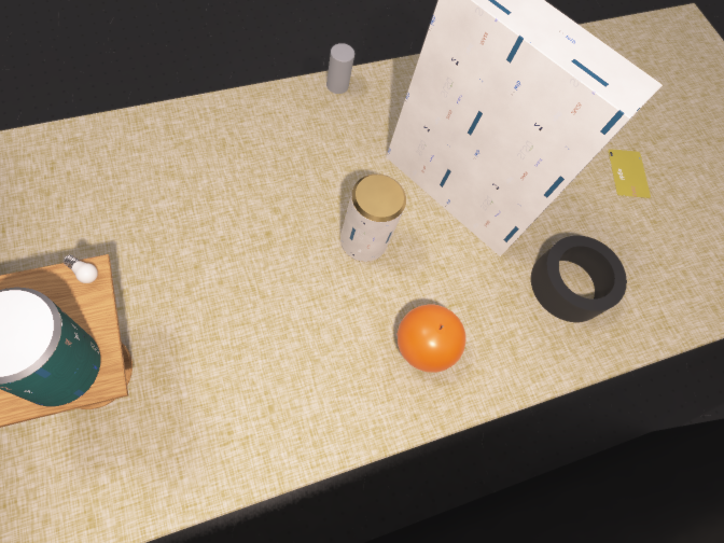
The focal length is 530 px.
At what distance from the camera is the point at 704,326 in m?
0.772

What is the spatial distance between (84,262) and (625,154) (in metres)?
0.803

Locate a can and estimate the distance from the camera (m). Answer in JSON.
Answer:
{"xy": [372, 217], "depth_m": 0.620}

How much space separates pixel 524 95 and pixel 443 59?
103 millimetres

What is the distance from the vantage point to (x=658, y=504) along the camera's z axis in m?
0.689

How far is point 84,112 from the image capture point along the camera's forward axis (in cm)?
159.4

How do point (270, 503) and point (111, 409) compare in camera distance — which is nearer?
point (111, 409)

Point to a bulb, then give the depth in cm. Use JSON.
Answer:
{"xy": [81, 269], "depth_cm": 49.2}

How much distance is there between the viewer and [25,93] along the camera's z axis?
1.589m

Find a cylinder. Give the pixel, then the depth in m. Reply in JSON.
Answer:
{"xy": [339, 68], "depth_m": 0.789}

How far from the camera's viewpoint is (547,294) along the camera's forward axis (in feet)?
2.372

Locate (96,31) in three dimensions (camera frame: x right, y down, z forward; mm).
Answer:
(-888, -800, 1723)

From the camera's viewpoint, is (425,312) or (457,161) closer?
(425,312)

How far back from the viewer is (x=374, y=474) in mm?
1316

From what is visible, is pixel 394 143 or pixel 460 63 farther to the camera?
pixel 394 143

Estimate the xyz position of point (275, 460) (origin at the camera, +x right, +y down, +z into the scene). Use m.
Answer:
(-0.101, 0.219, 0.611)

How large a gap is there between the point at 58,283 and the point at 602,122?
1.788 ft

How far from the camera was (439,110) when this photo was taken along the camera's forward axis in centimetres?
65.9

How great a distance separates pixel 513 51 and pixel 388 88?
350mm

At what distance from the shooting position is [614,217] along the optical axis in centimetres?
82.5
